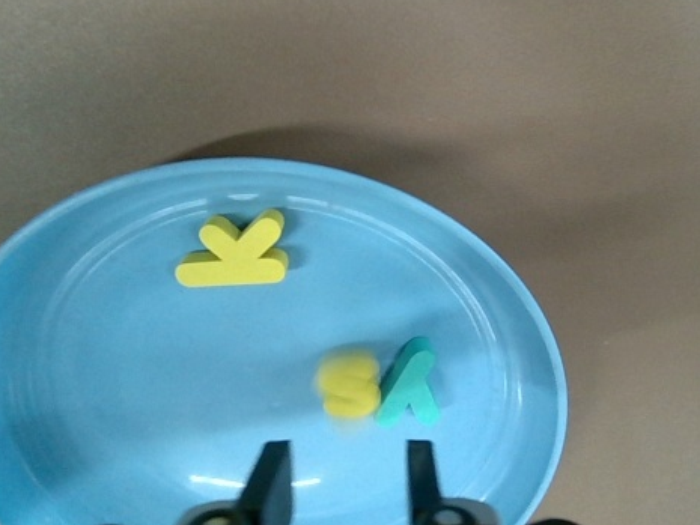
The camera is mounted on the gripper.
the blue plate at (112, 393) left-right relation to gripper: Left.
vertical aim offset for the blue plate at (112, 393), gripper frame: Up by 0.4 in.
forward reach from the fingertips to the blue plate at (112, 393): 1.5 in.
